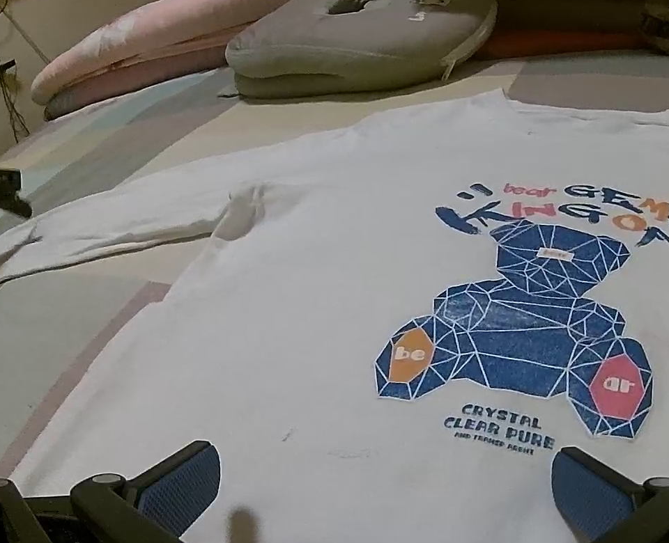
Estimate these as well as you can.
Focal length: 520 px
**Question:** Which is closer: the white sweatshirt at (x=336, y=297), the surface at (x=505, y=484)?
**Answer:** The surface at (x=505, y=484).

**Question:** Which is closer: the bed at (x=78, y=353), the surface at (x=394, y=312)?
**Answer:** The surface at (x=394, y=312).

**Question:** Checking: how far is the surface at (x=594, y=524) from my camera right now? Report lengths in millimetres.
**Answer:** 99 mm.

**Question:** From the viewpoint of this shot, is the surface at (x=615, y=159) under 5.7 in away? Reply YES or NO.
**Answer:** NO.

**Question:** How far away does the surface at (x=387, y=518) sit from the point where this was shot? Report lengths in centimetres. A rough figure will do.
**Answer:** 15 cm.

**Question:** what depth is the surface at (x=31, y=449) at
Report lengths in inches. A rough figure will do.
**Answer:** 8 in.

